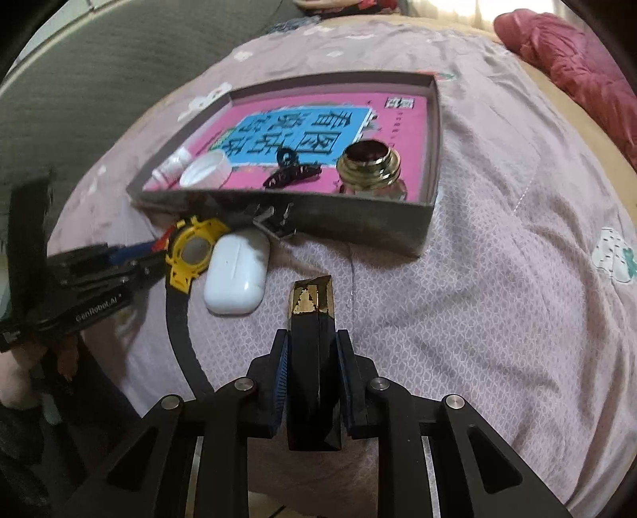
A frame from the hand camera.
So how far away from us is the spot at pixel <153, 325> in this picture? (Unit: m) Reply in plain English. The z-distance from the camera to the spot at pixel <153, 325> is 0.153 m.
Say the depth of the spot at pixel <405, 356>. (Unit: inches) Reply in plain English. In this image, the depth of the spot at pixel <405, 356> is roughly 4.2 in.
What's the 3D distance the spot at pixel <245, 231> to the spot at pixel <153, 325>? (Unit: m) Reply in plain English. The Euclidean distance from the spot at pixel <245, 231> to the spot at pixel <153, 325> measures 0.100 m.
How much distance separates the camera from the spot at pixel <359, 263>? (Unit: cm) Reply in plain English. Relative to the camera, the spot at pixel <359, 263> sits at a depth of 13.7 cm.
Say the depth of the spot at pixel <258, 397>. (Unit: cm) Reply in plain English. From the lens, the spot at pixel <258, 397> is about 7.3 cm away.
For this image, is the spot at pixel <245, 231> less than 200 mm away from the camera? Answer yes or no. yes
